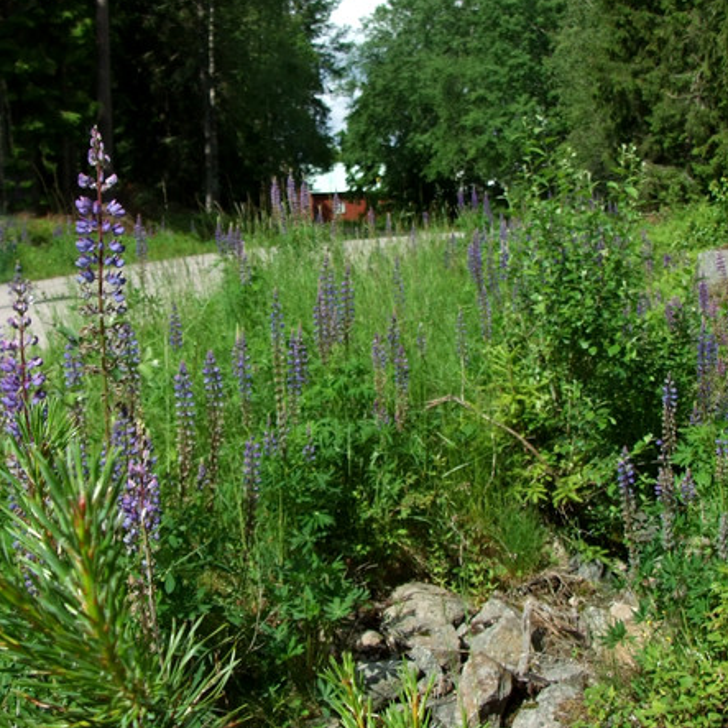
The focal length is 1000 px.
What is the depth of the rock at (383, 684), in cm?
379.4
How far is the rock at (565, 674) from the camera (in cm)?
406.6
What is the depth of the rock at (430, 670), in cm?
403.1
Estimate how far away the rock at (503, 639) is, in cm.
423.4
